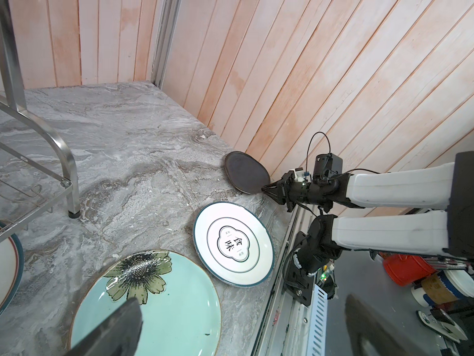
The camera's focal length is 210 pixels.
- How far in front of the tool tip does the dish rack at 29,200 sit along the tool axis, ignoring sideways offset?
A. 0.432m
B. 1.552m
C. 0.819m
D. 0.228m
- D
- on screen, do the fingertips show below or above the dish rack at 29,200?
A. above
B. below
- B
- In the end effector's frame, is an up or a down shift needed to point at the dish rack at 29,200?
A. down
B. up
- A
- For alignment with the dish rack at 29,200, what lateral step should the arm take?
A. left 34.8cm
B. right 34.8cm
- A
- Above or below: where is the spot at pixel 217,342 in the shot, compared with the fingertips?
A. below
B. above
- A
